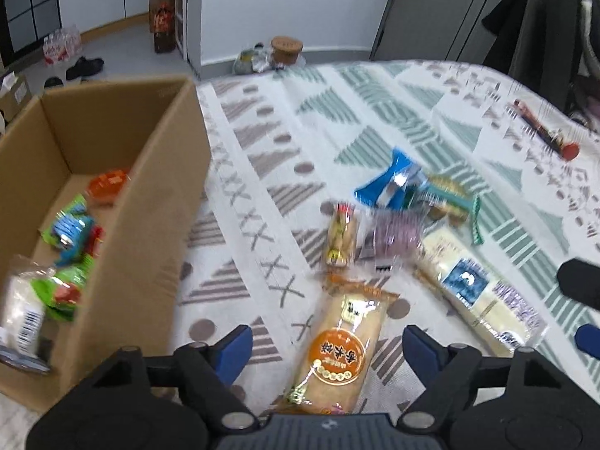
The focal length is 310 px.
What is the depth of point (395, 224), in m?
0.22
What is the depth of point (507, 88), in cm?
48.1
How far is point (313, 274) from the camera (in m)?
0.20
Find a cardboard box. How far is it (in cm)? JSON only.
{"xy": [118, 136], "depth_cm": 18.5}
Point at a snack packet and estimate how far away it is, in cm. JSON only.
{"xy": [330, 375], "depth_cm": 15.3}
